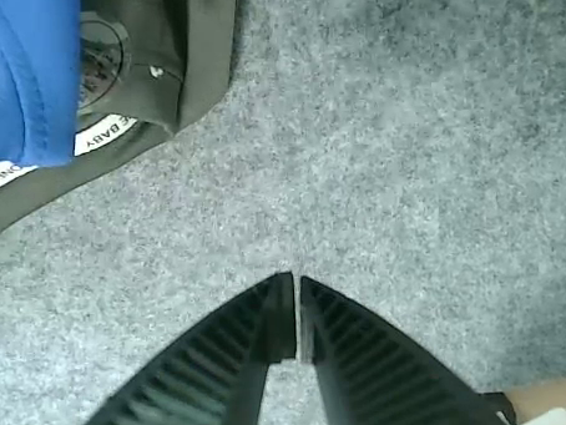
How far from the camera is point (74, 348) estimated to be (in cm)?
24.8

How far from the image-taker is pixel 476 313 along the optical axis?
0.709 feet

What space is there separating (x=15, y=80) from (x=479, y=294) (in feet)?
0.559

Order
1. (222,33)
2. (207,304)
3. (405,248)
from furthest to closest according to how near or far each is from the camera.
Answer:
(207,304), (405,248), (222,33)

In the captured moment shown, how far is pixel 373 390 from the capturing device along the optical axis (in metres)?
0.089

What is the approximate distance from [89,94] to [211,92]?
1.58 inches

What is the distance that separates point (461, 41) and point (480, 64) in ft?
0.033

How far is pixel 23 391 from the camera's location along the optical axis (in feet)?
0.852

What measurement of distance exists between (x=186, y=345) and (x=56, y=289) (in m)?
0.155

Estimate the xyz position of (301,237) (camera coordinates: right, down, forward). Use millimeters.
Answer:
(7, 10, 216)

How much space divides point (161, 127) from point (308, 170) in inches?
2.12

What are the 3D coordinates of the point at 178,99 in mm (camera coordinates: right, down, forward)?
(-34, -38, 189)

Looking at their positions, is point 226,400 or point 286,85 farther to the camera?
point 286,85

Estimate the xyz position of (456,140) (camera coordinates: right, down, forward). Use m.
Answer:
(0.062, -0.026, 0.196)

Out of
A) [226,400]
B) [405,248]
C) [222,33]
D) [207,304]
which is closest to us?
[226,400]

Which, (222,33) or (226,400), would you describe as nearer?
(226,400)

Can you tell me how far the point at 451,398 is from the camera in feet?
0.277

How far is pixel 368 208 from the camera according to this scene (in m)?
0.208

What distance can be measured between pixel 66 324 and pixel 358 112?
15.0 cm

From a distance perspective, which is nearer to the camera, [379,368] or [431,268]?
[379,368]

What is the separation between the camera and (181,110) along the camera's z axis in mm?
192

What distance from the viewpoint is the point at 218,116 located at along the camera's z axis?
20.4 centimetres

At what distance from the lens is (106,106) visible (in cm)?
17.2
